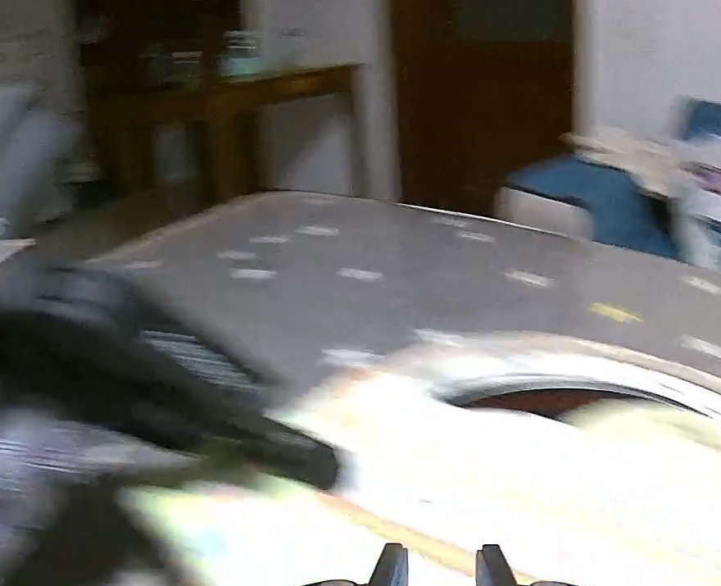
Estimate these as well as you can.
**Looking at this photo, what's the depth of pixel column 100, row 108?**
~4309 mm

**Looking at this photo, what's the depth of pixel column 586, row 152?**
~1384 mm

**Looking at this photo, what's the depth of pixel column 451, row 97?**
~2442 mm

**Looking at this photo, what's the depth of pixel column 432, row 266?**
~504 mm

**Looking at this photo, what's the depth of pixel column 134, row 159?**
~2610 mm

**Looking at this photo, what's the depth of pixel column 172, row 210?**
~3683 mm

